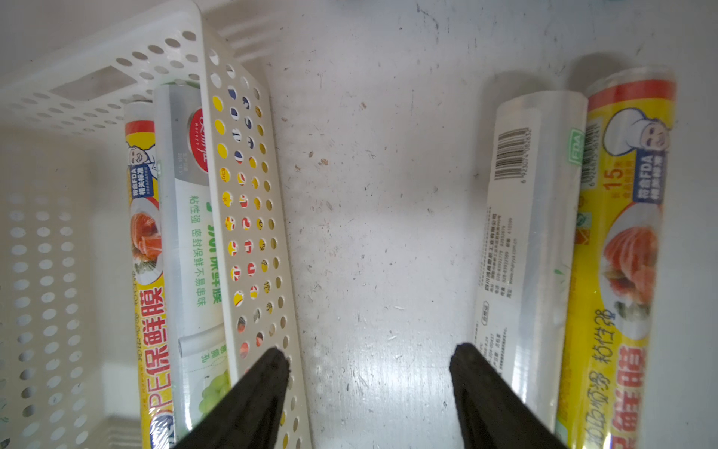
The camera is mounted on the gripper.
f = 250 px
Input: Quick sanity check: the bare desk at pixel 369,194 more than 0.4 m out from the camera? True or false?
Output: False.
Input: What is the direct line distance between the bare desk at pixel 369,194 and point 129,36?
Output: 0.185 m.
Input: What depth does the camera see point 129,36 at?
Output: 0.160 m.
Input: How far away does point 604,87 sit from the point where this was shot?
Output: 0.146 m.
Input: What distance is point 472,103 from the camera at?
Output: 0.191 m.
